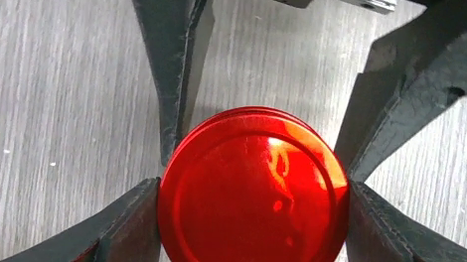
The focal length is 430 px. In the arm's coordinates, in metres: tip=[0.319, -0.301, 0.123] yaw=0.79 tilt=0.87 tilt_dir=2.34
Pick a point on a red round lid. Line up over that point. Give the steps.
Red round lid: at (251, 203)
Going straight down, the gripper lands at: (251, 191)
Gap right in the image ≈ 0.001 m
Gap up in the image ≈ -0.002 m
Image right, in the arm's axes = (cos(yaw), sin(yaw)) = (cos(0.79), sin(0.79)) = (0.704, 0.710)
Image up, in the arm's axes = (-sin(yaw), cos(yaw)) = (-0.710, 0.704)
Move = gap right * image right + gap up * image up = 0.001 * (0.704, 0.710) + (-0.002) * (-0.710, 0.704) = (0.002, -0.001) m
Goal = tip + move = (0.319, -0.301) + (0.002, -0.001) = (0.321, -0.302) m
Distance to move = sqrt(0.002^2 + (-0.001)^2) = 0.002 m
Lined up already (within 0.02 m)? 0.002 < 0.02, so yes
